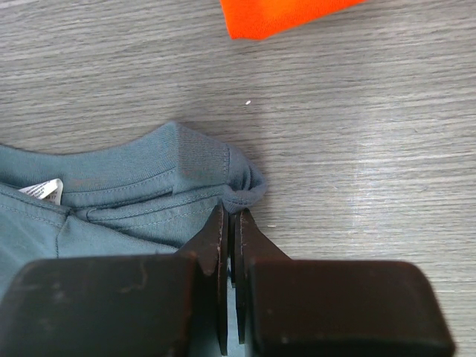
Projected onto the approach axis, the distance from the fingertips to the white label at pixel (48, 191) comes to 1.2 cm.
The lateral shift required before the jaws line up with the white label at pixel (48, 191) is 10.0 cm to the left.
